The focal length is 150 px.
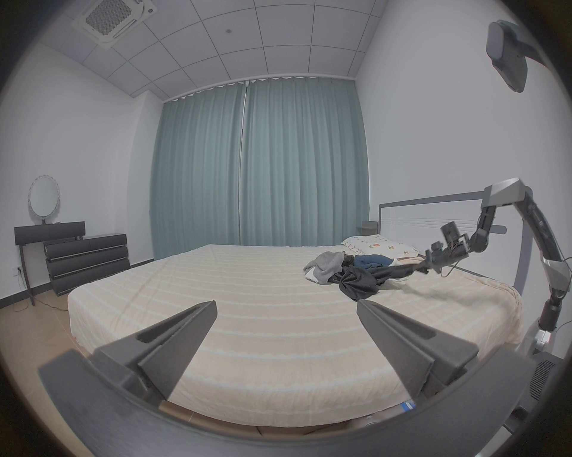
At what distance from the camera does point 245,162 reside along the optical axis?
6.228ft

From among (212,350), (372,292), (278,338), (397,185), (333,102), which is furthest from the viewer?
(333,102)

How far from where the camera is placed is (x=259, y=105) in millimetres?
1835

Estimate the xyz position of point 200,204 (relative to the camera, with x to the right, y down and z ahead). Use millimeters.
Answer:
(-1167, -331, 1964)

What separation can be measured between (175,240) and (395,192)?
113.67 inches

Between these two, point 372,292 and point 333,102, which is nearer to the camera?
point 372,292

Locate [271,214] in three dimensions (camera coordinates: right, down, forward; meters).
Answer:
(-0.169, -0.166, 1.930)

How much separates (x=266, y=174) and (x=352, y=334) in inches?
74.02

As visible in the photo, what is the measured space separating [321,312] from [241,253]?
3.179ft

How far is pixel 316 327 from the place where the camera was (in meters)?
0.39

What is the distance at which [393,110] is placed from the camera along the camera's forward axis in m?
1.10

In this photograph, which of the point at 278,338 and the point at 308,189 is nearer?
the point at 278,338

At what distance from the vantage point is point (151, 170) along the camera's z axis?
196.5 cm

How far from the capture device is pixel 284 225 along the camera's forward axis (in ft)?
6.33

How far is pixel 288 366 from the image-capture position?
26.2 cm

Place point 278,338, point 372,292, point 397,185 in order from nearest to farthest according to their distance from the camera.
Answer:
point 278,338 → point 372,292 → point 397,185

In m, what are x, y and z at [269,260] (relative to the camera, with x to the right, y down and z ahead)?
(-0.113, 0.234, 1.109)

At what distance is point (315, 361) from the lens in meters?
0.27

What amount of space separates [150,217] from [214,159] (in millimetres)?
1461

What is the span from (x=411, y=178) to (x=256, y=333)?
1.50m

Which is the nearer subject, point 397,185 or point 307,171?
point 397,185

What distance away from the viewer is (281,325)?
407 mm

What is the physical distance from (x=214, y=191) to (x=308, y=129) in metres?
1.50
